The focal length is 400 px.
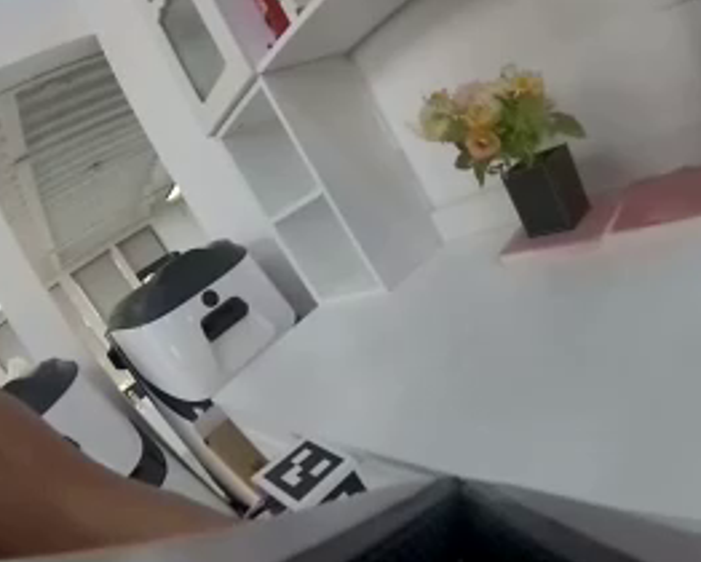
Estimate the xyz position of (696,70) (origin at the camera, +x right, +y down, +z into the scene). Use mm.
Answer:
(483, -324, 410)

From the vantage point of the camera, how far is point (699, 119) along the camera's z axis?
0.438 metres

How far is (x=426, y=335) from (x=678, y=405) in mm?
375

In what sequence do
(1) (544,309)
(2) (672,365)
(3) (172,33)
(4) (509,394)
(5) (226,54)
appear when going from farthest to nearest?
(3) (172,33) > (5) (226,54) > (1) (544,309) > (4) (509,394) > (2) (672,365)

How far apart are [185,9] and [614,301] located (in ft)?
3.252

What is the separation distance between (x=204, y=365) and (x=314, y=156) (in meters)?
0.767

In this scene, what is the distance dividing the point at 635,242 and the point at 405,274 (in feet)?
1.673

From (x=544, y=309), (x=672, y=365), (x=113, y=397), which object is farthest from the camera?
(x=113, y=397)

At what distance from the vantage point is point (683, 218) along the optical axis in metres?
0.383

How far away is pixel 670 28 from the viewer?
41.0 cm

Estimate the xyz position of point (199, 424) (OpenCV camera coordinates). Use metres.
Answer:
(-0.413, 0.372, 1.075)

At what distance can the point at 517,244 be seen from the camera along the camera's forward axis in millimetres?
627

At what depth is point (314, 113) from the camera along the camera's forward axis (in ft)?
2.640

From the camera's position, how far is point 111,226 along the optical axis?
5.769 meters

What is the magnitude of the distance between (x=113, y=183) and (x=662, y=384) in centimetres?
540.9

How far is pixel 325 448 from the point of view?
1.132ft

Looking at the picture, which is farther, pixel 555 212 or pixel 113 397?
pixel 113 397

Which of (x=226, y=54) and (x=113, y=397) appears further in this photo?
(x=113, y=397)

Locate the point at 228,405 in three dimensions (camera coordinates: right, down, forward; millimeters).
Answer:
(-252, 247, 827)

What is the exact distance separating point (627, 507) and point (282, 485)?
256 millimetres

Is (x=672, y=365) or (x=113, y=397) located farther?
(x=113, y=397)

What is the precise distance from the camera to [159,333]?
1.224m

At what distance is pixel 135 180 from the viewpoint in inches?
195.96
